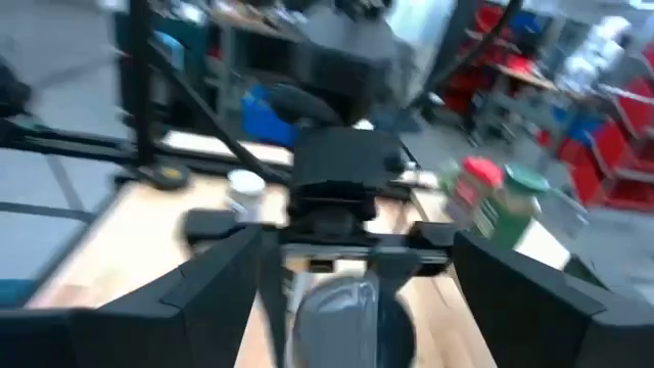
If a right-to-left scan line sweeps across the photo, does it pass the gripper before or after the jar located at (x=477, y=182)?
After
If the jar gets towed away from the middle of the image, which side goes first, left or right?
Right
